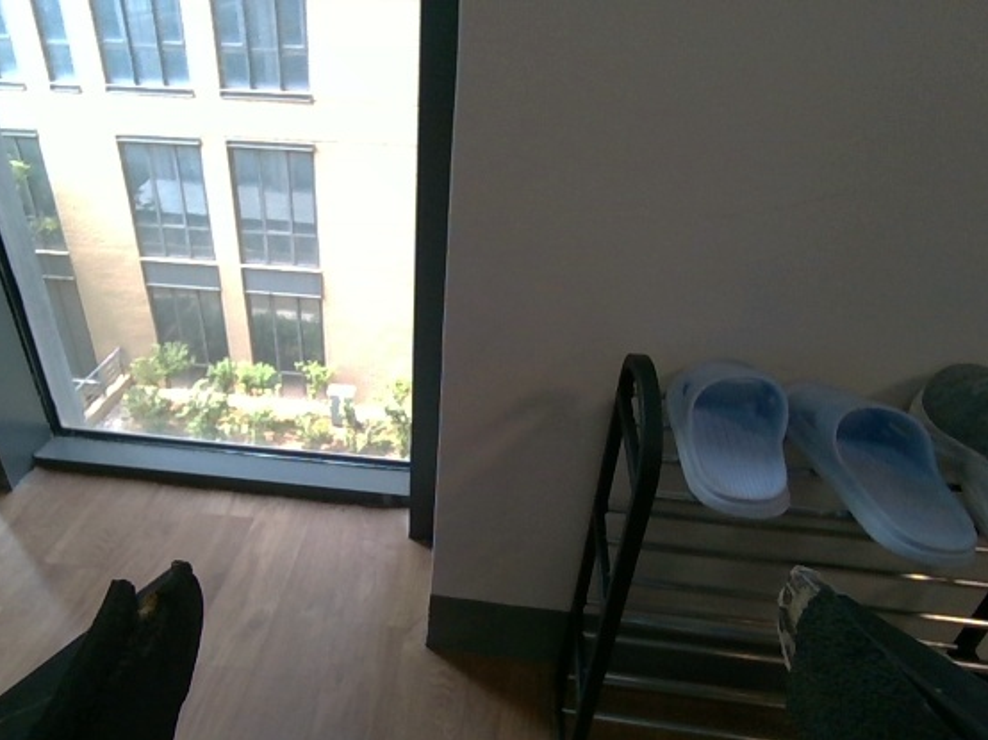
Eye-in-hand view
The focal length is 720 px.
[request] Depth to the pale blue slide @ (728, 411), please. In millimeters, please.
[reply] approximately 616 mm
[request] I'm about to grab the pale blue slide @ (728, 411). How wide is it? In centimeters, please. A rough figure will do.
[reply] approximately 9 cm
